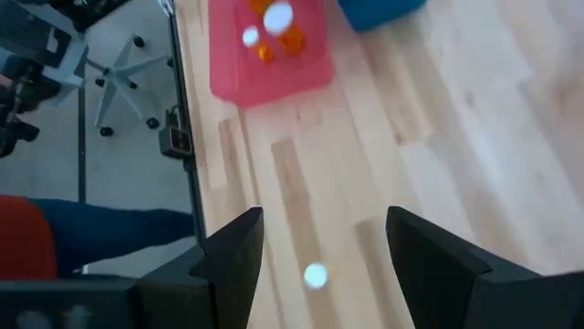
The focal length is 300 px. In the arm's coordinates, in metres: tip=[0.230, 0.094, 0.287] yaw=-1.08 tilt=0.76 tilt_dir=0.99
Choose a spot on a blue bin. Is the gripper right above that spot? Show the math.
Blue bin: at (368, 16)
Spot straight below the gripper: (400, 244)
Offset right in the picture ~ -0.009 m
Offset up in the picture ~ 0.312 m
Picture right, in the arm's axes = (cos(yaw), sin(yaw)) = (cos(-1.08), sin(-1.08)) = (0.471, -0.882)
Picture up, in the arm's axes = (-sin(yaw), cos(yaw)) = (0.882, 0.471)
Move = offset right * picture right + offset up * picture up = -0.009 * (0.471, -0.882) + 0.312 * (0.882, 0.471) = (0.271, 0.155) m
Target = tip + move = (0.230, 0.094) + (0.271, 0.155) = (0.501, 0.249) m
Distance to move = sqrt(0.271**2 + 0.155**2) = 0.312 m
Lined up (within 0.02 m)? 0.312 >= 0.02, so no
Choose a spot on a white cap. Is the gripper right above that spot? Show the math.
White cap: at (278, 16)
Spot straight below the gripper: (400, 244)
Offset right in the picture ~ -0.130 m
Offset up in the picture ~ 0.321 m
Picture right, in the arm's axes = (cos(yaw), sin(yaw)) = (cos(-1.08), sin(-1.08)) = (0.471, -0.882)
Picture up, in the arm's axes = (-sin(yaw), cos(yaw)) = (0.882, 0.471)
Move = offset right * picture right + offset up * picture up = -0.130 * (0.471, -0.882) + 0.321 * (0.882, 0.471) = (0.222, 0.266) m
Target = tip + move = (0.230, 0.094) + (0.222, 0.266) = (0.452, 0.360) m
Distance to move = sqrt(0.222**2 + 0.266**2) = 0.346 m
Lined up (within 0.02 m)? 0.346 >= 0.02, so no
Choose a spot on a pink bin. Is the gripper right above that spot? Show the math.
Pink bin: at (288, 80)
Spot straight below the gripper: (400, 244)
Offset right in the picture ~ -0.130 m
Offset up in the picture ~ 0.234 m
Picture right, in the arm's axes = (cos(yaw), sin(yaw)) = (cos(-1.08), sin(-1.08)) = (0.471, -0.882)
Picture up, in the arm's axes = (-sin(yaw), cos(yaw)) = (0.882, 0.471)
Move = offset right * picture right + offset up * picture up = -0.130 * (0.471, -0.882) + 0.234 * (0.882, 0.471) = (0.145, 0.225) m
Target = tip + move = (0.230, 0.094) + (0.145, 0.225) = (0.375, 0.319) m
Distance to move = sqrt(0.145**2 + 0.225**2) = 0.268 m
Lined up (within 0.02 m)? 0.268 >= 0.02, so no
